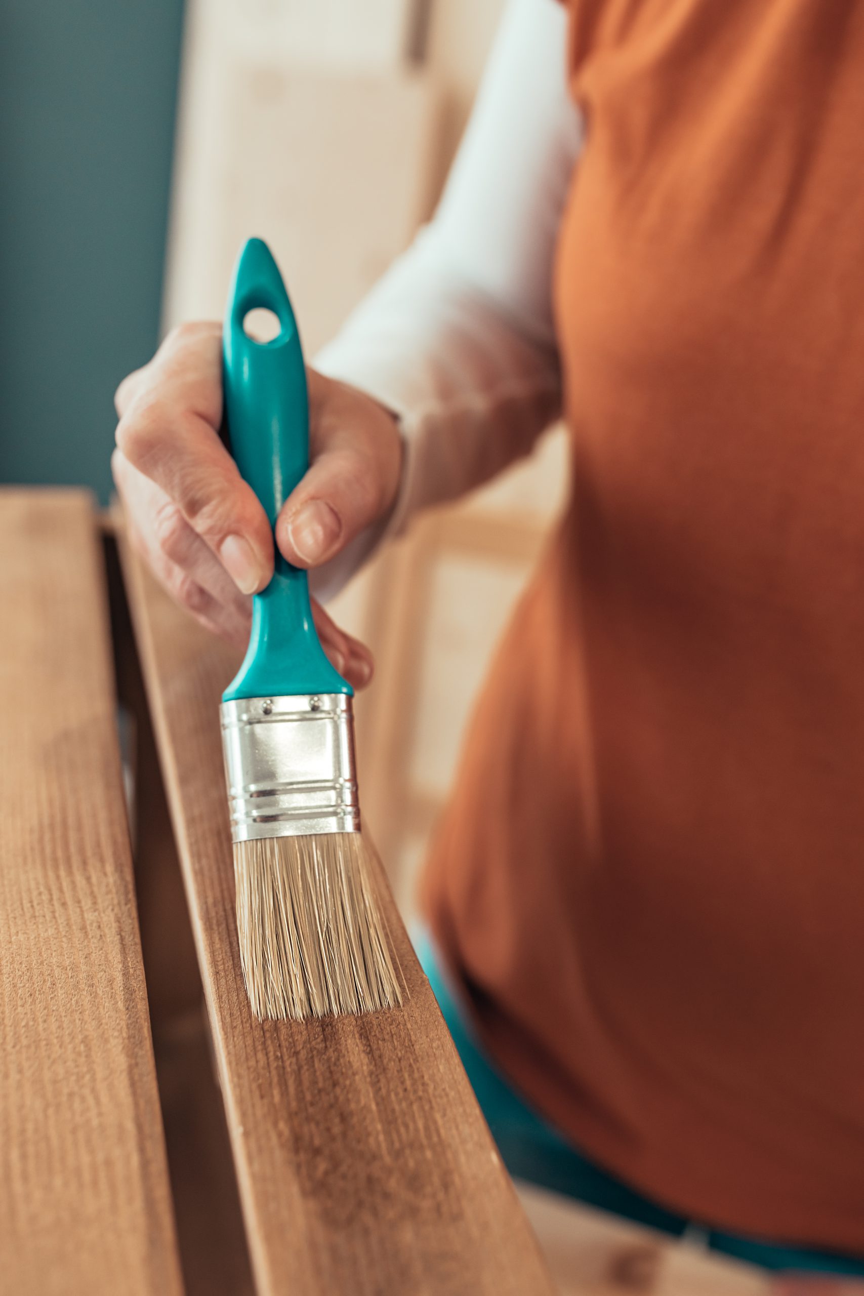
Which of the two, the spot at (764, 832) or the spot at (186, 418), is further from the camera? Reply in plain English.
The spot at (764, 832) is more distant.
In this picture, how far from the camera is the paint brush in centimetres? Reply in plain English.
Somewhere near 46.4 centimetres.
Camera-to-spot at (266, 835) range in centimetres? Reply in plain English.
Roughly 45.7 centimetres.
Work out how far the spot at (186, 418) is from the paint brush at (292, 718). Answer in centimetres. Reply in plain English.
Close to 9.6 centimetres.
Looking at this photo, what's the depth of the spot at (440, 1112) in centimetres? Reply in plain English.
It's 40.6 centimetres away.
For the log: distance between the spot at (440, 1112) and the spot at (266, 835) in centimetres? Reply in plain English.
Approximately 9.2 centimetres.
